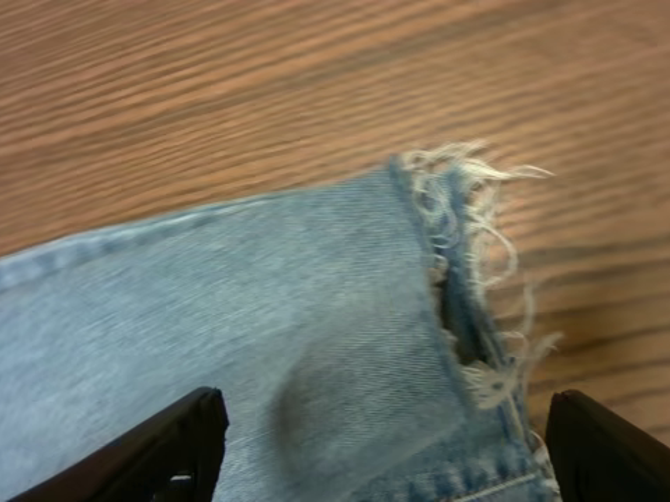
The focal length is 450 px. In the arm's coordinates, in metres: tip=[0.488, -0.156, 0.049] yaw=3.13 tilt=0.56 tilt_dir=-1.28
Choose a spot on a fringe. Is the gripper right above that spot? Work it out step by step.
Fringe: pixel (508, 258)
Where the gripper would land: (416, 371)
Error right in the picture ≈ 0.031 m
Error up in the picture ≈ 0.037 m
Picture right, in the arm's axes = (cos(yaw), sin(yaw)) = (cos(3.13), sin(3.13)) = (-1.000, 0.012)
Picture up, in the arm's axes = (-sin(yaw), cos(yaw)) = (-0.012, -1.000)
Move = error right × picture right + error up × picture up = 0.031 × (-1.000, 0.012) + 0.037 × (-0.012, -1.000) = (-0.031, -0.037) m
New position = tip + move = (0.488, -0.156) + (-0.031, -0.037) = (0.457, -0.193) m
Distance to move = √((-0.031)² + (-0.037)²) = 0.048 m
Lined up (within 0.02 m)? 0.048 ≥ 0.02, so no
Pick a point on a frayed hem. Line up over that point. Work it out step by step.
Frayed hem: pixel (432, 265)
Where the gripper would land: (416, 371)
Error right in the picture ≈ 0.006 m
Error up in the picture ≈ 0.036 m
Picture right, in the arm's axes = (cos(yaw), sin(yaw)) = (cos(3.13), sin(3.13)) = (-1.000, 0.012)
Picture up, in the arm's axes = (-sin(yaw), cos(yaw)) = (-0.012, -1.000)
Move = error right × picture right + error up × picture up = 0.006 × (-1.000, 0.012) + 0.036 × (-0.012, -1.000) = (-0.006, -0.036) m
New position = tip + move = (0.488, -0.156) + (-0.006, -0.036) = (0.482, -0.192) m
Distance to move = √((-0.006)² + (-0.036)²) = 0.036 m
Lined up before moving (within 0.02 m)? 0.036 ≥ 0.02, so no
